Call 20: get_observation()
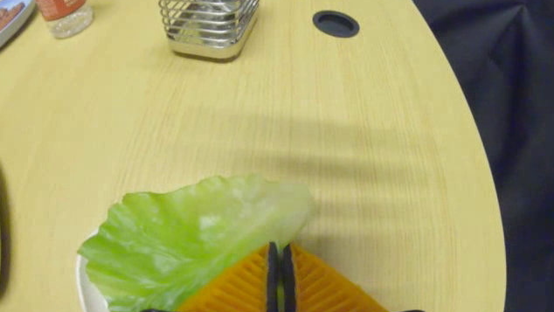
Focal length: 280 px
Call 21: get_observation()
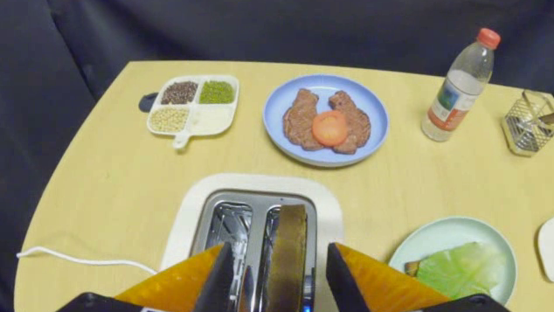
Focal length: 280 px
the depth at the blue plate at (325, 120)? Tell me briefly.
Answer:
Close to 43.2 centimeters.
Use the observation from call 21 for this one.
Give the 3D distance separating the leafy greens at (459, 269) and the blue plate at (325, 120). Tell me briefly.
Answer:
32.2 centimeters or so.
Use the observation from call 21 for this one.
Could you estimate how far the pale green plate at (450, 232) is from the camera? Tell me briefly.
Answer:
The depth is 31.5 centimeters.
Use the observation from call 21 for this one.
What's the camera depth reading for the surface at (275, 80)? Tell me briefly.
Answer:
Roughly 52.8 centimeters from the viewpoint.
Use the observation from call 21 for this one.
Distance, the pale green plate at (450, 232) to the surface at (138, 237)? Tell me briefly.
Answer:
Estimated: 41.1 centimeters.
